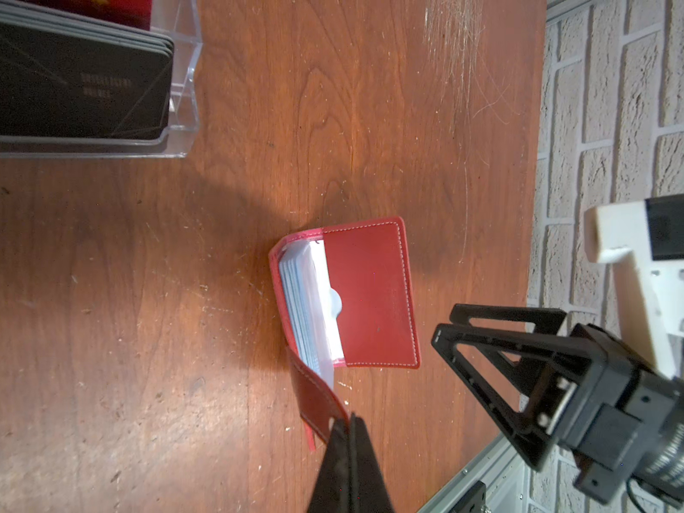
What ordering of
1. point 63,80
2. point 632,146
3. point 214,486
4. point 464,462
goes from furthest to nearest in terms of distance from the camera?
point 632,146, point 464,462, point 214,486, point 63,80

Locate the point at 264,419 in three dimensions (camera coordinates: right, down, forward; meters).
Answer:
(-0.054, 0.107, 0.199)

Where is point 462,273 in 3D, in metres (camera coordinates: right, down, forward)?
(0.156, 0.022, 0.367)

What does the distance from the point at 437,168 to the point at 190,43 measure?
0.855 feet

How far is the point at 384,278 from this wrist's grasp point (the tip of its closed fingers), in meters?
0.116

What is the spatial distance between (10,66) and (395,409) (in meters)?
0.325

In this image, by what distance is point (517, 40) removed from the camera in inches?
17.18

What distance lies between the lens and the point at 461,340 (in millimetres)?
176

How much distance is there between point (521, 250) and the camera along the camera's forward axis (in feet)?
1.610

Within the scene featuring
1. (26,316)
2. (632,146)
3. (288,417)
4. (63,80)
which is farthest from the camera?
(632,146)

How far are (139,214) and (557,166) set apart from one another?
0.650 m

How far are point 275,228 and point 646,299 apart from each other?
0.213 m

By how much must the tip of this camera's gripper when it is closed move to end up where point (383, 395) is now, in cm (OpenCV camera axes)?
(3.9, 7.4, 18.6)

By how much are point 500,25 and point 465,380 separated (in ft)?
1.486

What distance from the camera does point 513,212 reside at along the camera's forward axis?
45.9 cm

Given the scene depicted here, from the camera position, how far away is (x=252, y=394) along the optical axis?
0.193 meters

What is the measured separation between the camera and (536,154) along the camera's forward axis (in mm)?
511

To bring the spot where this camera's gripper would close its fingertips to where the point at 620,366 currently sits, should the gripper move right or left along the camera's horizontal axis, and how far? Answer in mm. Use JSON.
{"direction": "right", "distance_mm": 130}

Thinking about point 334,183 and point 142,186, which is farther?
point 334,183

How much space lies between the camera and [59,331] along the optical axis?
133mm

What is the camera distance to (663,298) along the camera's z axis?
14.9cm

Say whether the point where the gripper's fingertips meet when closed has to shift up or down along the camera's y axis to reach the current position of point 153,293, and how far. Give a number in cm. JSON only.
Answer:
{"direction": "up", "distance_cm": 3.6}

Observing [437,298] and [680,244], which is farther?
[437,298]

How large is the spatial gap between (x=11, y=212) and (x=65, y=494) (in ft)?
0.405

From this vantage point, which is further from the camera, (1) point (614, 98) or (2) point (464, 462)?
(1) point (614, 98)

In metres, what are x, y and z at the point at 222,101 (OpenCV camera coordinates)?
(-0.070, -0.085, 0.175)

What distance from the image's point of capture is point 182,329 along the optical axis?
0.543ft
